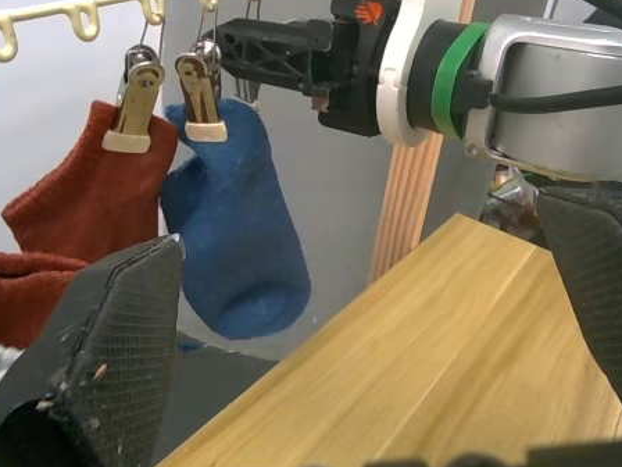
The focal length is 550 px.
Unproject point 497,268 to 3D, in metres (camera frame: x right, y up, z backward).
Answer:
(0.207, -0.038, -0.603)

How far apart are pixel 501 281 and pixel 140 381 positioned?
0.55 metres

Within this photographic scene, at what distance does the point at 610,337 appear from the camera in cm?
8.2

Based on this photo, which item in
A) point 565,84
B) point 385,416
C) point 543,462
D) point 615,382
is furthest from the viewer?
point 385,416

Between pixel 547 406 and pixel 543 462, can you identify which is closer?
pixel 543 462

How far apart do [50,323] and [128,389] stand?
0.01 m

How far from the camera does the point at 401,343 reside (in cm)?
48.5

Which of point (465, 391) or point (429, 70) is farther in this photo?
point (465, 391)

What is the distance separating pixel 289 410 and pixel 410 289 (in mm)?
199

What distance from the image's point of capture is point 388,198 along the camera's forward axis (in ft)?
1.88

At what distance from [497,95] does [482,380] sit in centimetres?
31.1

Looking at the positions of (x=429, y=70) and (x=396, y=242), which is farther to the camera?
(x=396, y=242)

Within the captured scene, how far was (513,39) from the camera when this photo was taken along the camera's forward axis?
0.20 m

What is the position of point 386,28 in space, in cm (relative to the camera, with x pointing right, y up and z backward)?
(3.4, 9.1, -23.5)

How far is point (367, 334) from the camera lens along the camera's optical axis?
48.8 centimetres

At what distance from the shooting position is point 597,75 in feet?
0.61

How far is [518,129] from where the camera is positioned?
215 millimetres

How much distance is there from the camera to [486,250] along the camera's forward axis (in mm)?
628

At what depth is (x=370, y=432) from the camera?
40.3 cm

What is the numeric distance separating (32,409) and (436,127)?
0.20m

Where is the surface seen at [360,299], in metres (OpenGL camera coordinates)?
(0.048, -0.061, -0.526)

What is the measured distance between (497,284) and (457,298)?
2.36 inches

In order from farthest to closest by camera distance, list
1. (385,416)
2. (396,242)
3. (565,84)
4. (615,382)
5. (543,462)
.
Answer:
(396,242) > (385,416) > (565,84) > (615,382) > (543,462)
